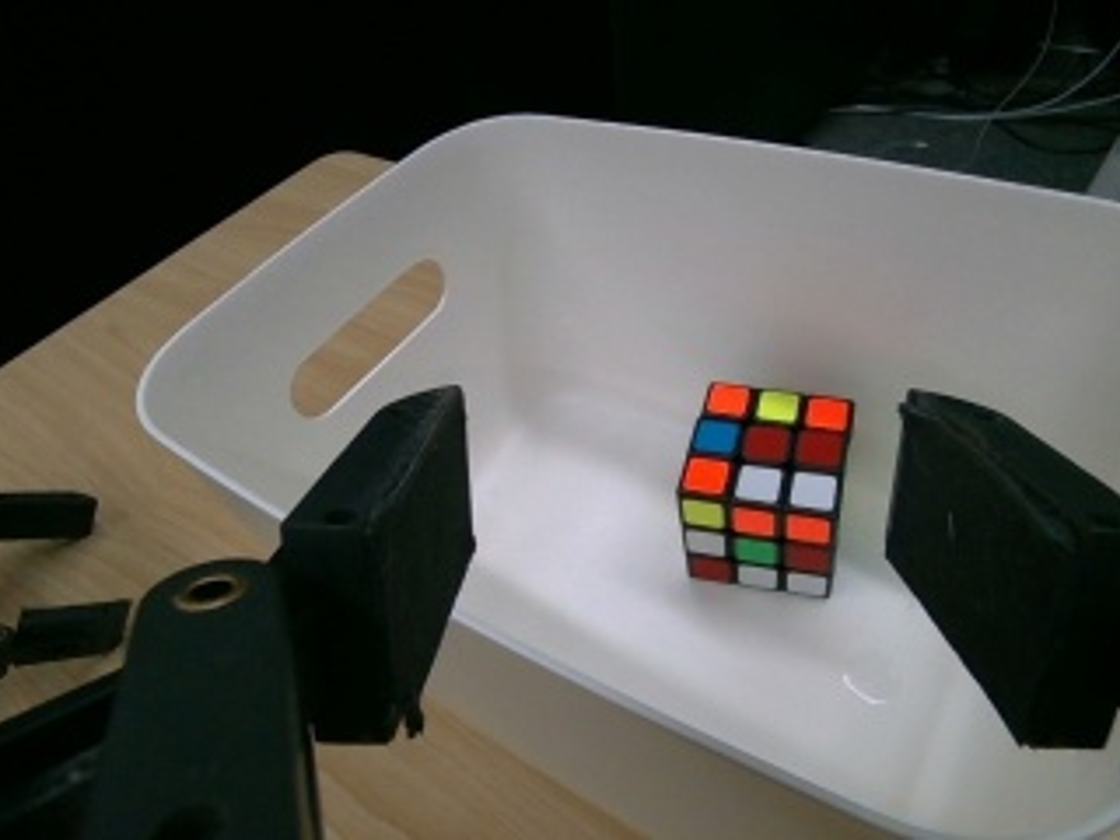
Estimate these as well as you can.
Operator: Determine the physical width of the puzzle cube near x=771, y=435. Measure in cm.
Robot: ~5.5 centimeters.
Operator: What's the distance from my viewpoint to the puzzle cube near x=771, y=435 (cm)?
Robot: ~27.8 centimeters.
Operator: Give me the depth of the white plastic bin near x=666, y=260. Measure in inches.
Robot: ~12.0 inches.
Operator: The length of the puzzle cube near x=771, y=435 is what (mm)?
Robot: ~78 millimeters.
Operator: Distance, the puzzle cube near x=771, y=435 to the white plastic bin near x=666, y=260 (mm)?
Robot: ~82 millimeters.
